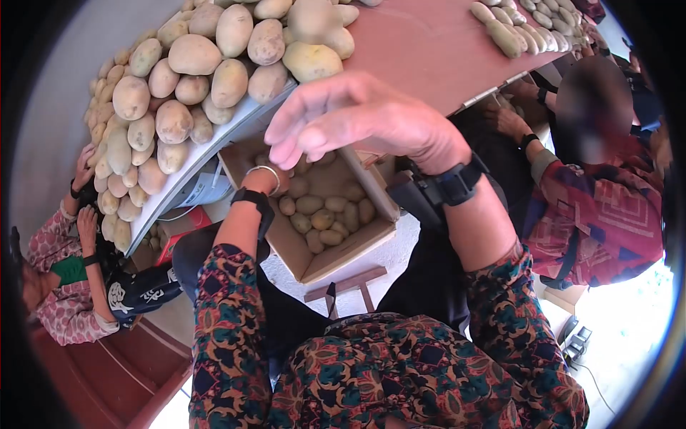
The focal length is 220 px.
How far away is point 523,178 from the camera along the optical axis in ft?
1.414

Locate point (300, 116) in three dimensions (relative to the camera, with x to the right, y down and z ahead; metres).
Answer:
(-0.034, -0.079, 0.157)

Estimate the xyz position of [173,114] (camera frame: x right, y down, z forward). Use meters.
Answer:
(-0.256, -0.155, 0.228)

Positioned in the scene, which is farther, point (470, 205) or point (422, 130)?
point (470, 205)

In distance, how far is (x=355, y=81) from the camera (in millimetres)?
140

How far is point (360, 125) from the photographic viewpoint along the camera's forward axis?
12.9 centimetres

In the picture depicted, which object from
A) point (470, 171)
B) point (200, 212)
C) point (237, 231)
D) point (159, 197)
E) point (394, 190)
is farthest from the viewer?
point (200, 212)

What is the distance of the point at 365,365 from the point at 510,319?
0.168 m

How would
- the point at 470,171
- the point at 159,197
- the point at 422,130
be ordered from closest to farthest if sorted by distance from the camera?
the point at 422,130
the point at 470,171
the point at 159,197

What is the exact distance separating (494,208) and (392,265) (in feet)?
1.992

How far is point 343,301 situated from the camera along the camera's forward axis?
0.743 m

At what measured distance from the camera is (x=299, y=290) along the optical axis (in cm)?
75.4

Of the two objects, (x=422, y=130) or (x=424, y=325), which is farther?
(x=424, y=325)

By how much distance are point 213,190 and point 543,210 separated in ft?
2.920

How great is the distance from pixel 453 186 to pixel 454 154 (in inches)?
1.22

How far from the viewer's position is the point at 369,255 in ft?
2.440

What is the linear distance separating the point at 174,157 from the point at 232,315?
0.273 m

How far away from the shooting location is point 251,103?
303mm

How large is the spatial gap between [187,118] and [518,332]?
511mm

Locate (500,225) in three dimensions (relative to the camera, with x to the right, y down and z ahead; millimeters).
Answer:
(164, 9, 187)

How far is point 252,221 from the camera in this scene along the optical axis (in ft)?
1.017

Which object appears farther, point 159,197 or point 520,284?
point 159,197

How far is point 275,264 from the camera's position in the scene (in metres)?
0.754
